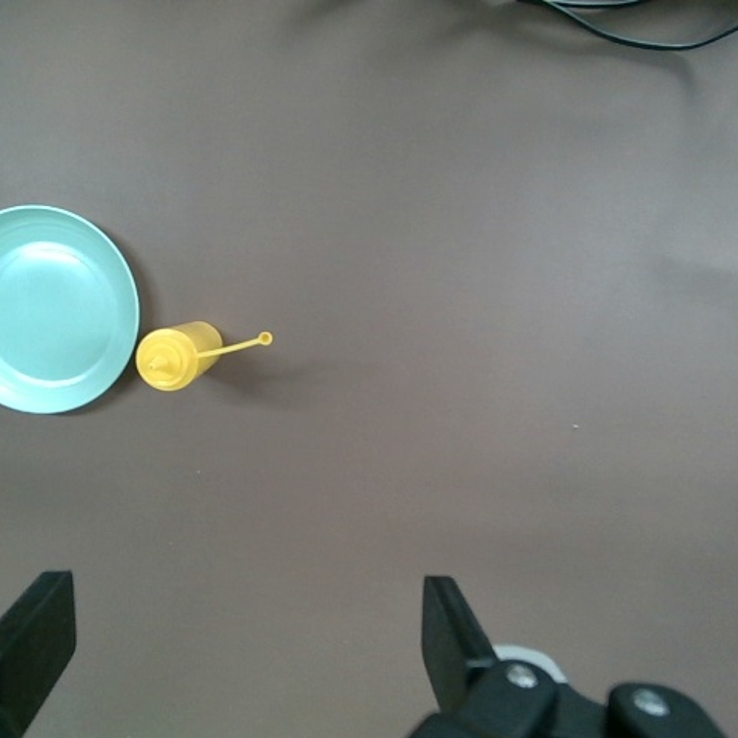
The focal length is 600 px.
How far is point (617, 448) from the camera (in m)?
0.589
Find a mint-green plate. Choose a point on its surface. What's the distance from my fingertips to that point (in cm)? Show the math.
Where the fingertips would meet: at (253, 588), depth ≈ 16.4 cm
Mint-green plate: at (37, 295), depth ≈ 58.6 cm
Forward = object depth - fingertip depth = 58.6 - 16.4 = 42.2 cm
Right of the fingertips ≈ -24.1 cm
Down from the fingertips ≈ -13.5 cm
Straight-line distance = sqrt(forward^2 + right^2 + down^2) = sqrt(42.2^2 + (-24.1)^2 + (-13.5)^2) = 50.4 cm
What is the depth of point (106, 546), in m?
0.621
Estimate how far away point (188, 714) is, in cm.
64.1
